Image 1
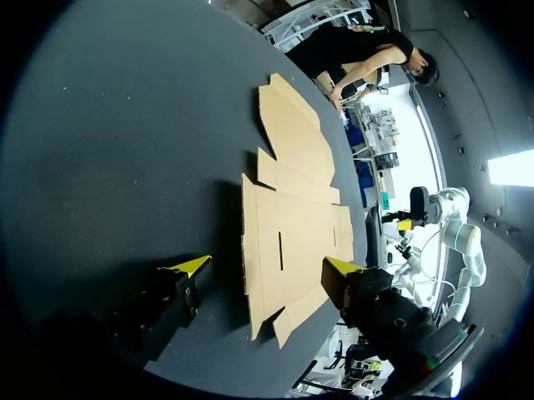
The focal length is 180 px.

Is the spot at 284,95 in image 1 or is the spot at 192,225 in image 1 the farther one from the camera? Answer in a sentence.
That would be the spot at 284,95 in image 1.

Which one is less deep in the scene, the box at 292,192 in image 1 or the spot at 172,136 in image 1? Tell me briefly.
Closer: the spot at 172,136 in image 1

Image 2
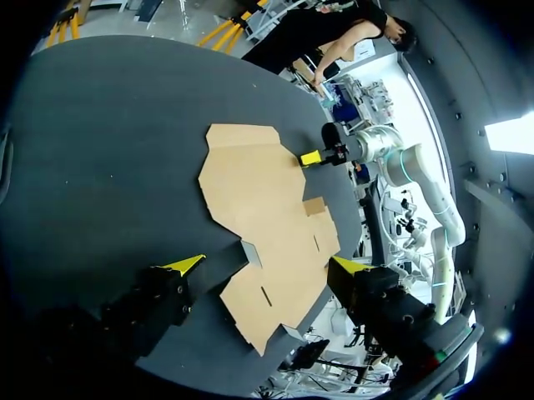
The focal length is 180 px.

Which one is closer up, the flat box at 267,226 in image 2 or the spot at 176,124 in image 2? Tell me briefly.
Looks like the spot at 176,124 in image 2.

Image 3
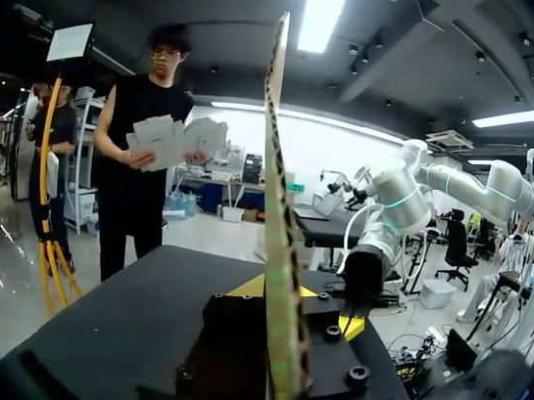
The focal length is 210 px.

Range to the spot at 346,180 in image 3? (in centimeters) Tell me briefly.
About 212.5 cm from the camera.

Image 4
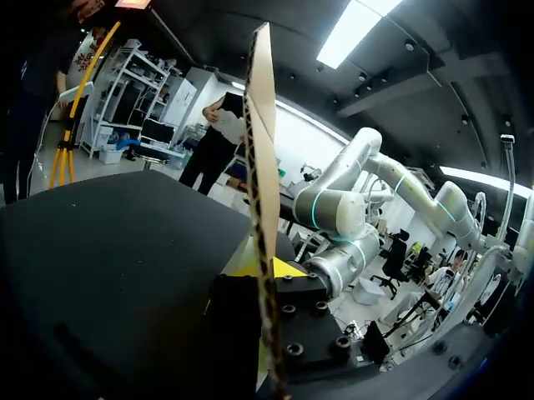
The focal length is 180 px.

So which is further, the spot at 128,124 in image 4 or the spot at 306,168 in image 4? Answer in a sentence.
That's the spot at 306,168 in image 4.

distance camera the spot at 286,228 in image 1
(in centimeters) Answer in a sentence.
It's roughly 20.3 cm from the lens.

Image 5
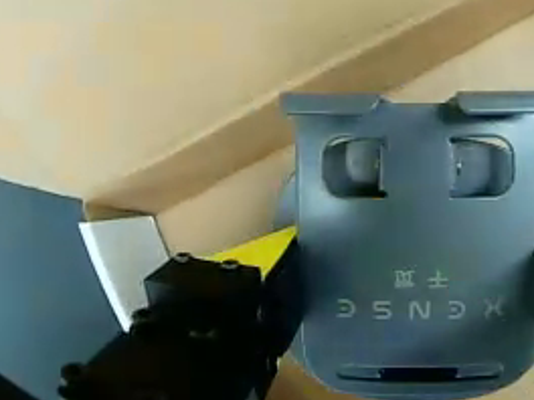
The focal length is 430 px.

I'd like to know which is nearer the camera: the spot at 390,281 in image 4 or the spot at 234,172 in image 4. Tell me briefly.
Closer: the spot at 390,281 in image 4

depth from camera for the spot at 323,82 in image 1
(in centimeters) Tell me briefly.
Around 106.4 cm.

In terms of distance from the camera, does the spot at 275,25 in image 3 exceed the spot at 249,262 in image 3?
Yes

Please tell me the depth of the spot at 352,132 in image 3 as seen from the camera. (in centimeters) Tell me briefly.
Depth: 473.1 cm.

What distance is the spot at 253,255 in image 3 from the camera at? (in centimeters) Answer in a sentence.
The depth is 263.0 cm.

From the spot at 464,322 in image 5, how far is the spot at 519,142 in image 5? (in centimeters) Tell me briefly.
About 4.5 cm, straight-line.

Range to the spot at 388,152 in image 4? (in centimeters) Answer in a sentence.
The camera is 444.6 cm from the spot at 388,152 in image 4.

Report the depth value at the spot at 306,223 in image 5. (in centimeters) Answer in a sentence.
It's about 10.0 cm away.

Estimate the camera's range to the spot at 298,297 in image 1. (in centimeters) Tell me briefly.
About 19.9 cm from the camera.

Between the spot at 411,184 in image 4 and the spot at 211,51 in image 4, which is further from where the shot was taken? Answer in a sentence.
The more distant is the spot at 211,51 in image 4.

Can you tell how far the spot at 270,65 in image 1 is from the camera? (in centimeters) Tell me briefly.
26.9 cm, roughly.

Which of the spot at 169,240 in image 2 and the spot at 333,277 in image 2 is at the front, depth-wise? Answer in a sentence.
The spot at 333,277 in image 2 is closer.

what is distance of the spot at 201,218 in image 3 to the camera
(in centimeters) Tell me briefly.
Roughly 392.3 cm from the viewpoint.

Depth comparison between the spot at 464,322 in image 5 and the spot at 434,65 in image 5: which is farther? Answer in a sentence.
That's the spot at 434,65 in image 5.

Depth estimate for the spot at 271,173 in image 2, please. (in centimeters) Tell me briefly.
Approximately 33.2 cm.

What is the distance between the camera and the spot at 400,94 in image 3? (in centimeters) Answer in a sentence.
I'd estimate 337.9 cm.

